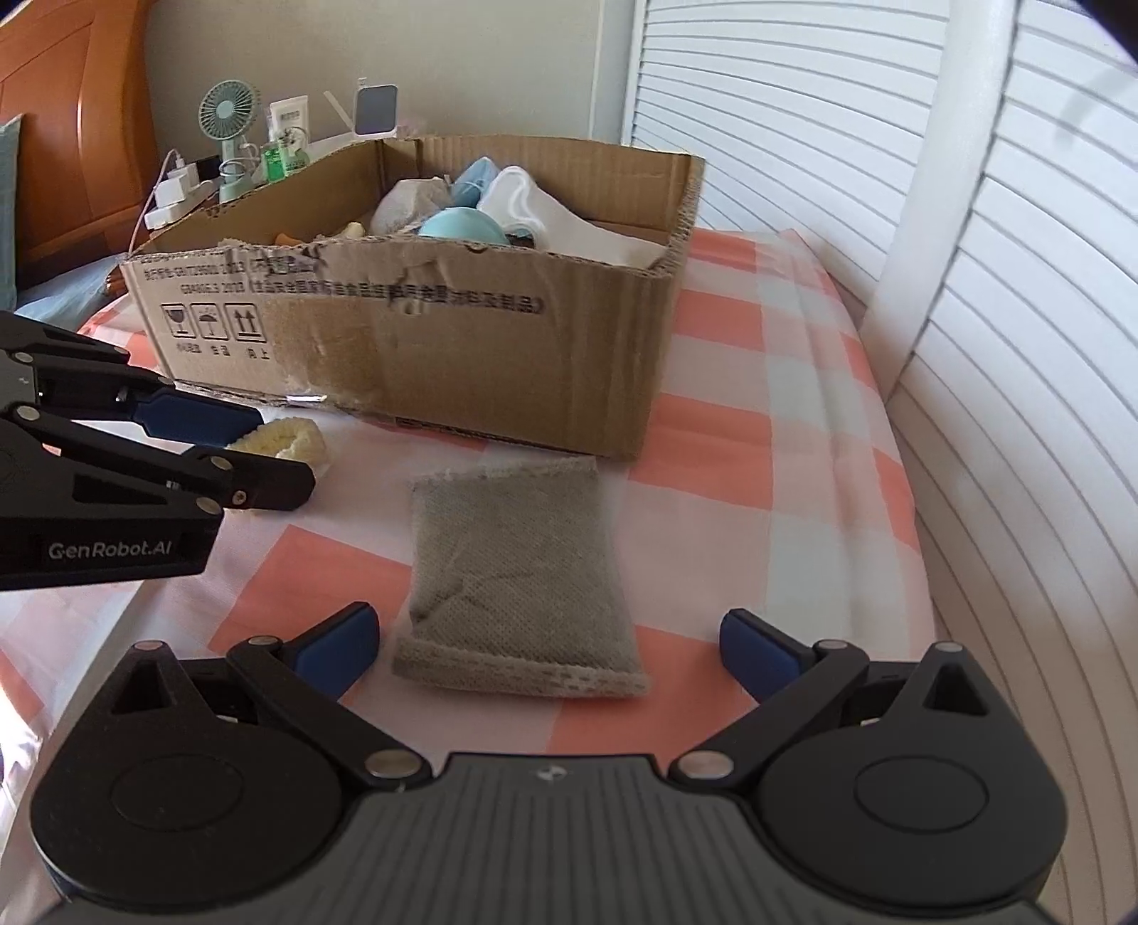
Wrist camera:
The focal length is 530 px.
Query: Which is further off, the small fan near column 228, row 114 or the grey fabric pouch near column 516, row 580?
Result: Comparing the small fan near column 228, row 114 with the grey fabric pouch near column 516, row 580, the object at greater depth is the small fan.
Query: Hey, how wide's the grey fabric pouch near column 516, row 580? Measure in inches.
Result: Measured across, the grey fabric pouch near column 516, row 580 comes to 2.5 inches.
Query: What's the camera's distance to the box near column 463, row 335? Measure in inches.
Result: Measured from the camera, the box near column 463, row 335 is 6.5 inches away.
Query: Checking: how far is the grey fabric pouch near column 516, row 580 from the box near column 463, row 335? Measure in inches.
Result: distance from the grey fabric pouch near column 516, row 580 to the box near column 463, row 335 is roughly 3.1 inches
